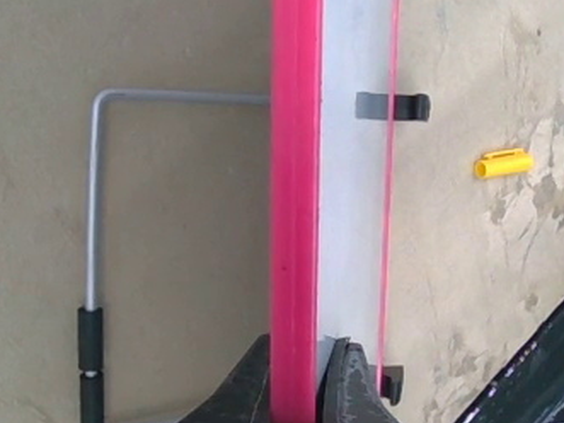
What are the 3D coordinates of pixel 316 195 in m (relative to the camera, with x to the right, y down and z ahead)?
(0.005, -0.002, 0.099)

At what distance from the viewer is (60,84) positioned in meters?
0.297

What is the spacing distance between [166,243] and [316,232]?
9.47 inches

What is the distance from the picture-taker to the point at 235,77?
13.28 inches

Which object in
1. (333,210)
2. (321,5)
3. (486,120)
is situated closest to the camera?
(321,5)

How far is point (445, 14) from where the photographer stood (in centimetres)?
40.0

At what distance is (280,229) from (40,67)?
8.64 inches

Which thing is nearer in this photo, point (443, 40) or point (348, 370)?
point (348, 370)

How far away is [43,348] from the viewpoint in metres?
0.313

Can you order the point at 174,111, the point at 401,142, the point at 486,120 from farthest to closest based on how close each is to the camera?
the point at 486,120 > the point at 401,142 > the point at 174,111

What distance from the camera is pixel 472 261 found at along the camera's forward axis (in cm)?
45.0

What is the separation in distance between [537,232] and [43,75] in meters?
0.331

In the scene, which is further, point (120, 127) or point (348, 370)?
point (120, 127)

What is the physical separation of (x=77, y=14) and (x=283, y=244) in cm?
22.5

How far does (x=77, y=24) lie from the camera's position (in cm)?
29.6

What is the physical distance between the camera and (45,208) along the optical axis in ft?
0.995

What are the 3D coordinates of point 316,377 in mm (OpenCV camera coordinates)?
(5, 24, 105)

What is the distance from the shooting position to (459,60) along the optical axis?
41.1 cm

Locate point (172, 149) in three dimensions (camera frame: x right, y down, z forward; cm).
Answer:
(-4.7, -2.7, 32.7)

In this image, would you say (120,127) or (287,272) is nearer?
(287,272)

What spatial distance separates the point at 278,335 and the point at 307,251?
0.013 m

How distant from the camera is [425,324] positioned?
17.21 inches

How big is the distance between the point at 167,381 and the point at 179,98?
13.1 cm
